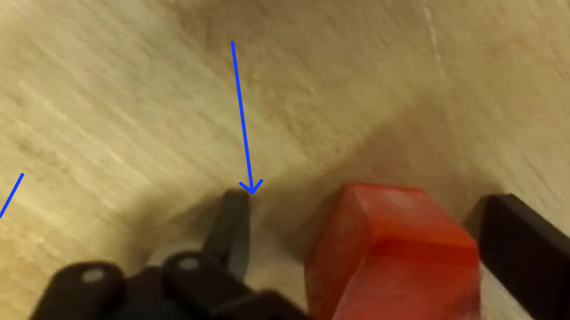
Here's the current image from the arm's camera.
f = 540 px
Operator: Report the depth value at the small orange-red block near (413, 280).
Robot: 5.0 inches.
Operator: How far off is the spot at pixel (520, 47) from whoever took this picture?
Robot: 5.7 inches or so.
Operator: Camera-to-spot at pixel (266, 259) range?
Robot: 6.3 inches or so.
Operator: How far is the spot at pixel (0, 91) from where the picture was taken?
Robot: Somewhere near 5.6 inches.
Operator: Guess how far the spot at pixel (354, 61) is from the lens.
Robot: About 5.7 inches from the camera.
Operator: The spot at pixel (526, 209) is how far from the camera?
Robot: Roughly 5.9 inches from the viewpoint.
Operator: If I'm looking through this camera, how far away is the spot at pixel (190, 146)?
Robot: I'd say 5.9 inches.
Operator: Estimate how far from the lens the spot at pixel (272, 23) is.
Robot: That's 5.6 inches.
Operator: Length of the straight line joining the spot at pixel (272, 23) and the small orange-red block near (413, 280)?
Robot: Just about 2.9 inches.
